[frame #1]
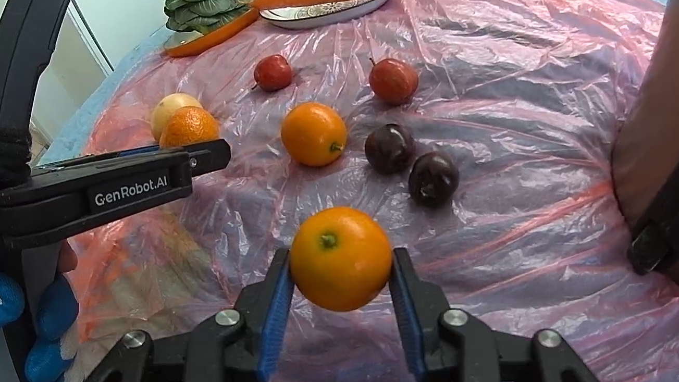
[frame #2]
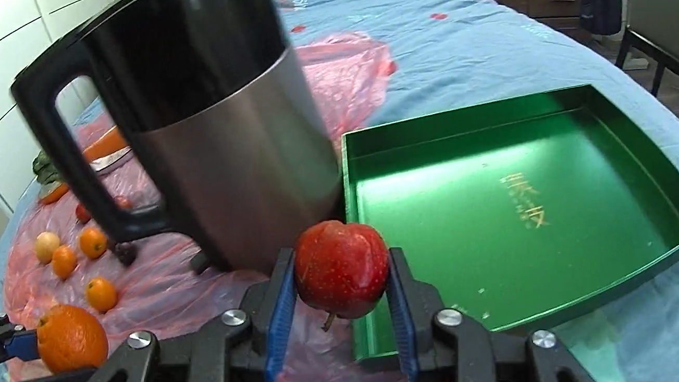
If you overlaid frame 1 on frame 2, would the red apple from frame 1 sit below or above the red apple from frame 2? above
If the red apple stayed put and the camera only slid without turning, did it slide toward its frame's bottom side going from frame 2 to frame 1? yes
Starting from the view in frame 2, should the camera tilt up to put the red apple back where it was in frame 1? no
